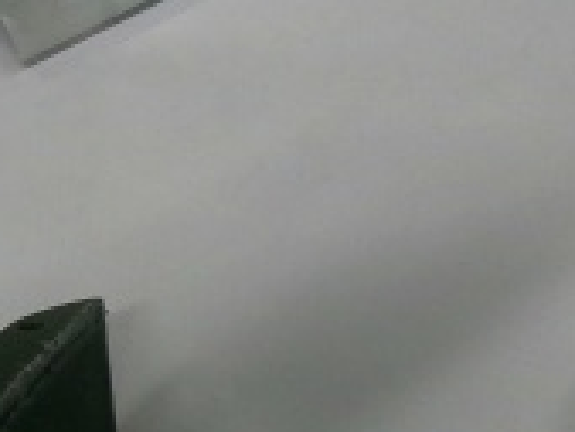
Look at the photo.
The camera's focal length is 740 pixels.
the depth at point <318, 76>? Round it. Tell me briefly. Point <318, 76> lies at roughly 14 cm from the camera.
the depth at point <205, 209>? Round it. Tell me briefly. Point <205, 209> lies at roughly 13 cm from the camera.
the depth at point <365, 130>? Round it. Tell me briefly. Point <365, 130> lies at roughly 14 cm from the camera.
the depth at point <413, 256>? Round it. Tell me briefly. Point <413, 256> lies at roughly 12 cm from the camera.
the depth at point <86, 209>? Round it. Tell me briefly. Point <86, 209> lies at roughly 13 cm from the camera.
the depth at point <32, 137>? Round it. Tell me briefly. Point <32, 137> lies at roughly 14 cm from the camera.
